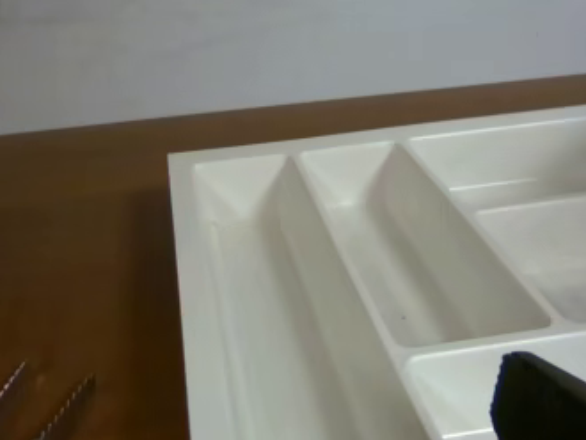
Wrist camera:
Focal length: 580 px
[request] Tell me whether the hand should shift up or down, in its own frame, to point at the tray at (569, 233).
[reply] down
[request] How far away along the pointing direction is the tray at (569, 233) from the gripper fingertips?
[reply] about 243 mm
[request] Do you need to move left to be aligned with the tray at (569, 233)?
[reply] no
